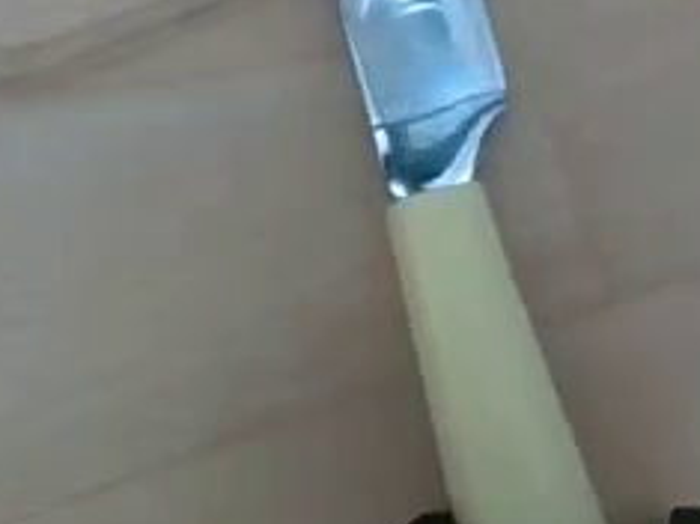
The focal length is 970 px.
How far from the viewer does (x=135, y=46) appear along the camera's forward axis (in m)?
0.095

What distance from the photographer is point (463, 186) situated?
0.305ft

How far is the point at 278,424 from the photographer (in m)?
0.095

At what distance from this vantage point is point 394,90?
0.094 metres

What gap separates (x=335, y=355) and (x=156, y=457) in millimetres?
20

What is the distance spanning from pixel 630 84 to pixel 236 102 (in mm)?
38

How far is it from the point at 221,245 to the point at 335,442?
0.022m

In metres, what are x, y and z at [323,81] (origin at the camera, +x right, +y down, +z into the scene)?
(-0.002, -0.017, 0.094)

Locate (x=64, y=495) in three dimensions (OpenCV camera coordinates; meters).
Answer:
(-0.028, 0.023, 0.096)

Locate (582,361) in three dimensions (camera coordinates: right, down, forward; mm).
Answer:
(23, 10, 93)

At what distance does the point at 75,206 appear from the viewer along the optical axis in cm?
9.6

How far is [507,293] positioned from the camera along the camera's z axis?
0.301ft

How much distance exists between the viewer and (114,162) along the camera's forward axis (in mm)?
95

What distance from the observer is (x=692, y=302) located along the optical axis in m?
0.092

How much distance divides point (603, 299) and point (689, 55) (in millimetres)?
25

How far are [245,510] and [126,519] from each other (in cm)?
1.2

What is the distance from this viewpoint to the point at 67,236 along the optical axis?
0.096 m

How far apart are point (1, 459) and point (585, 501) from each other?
0.186ft
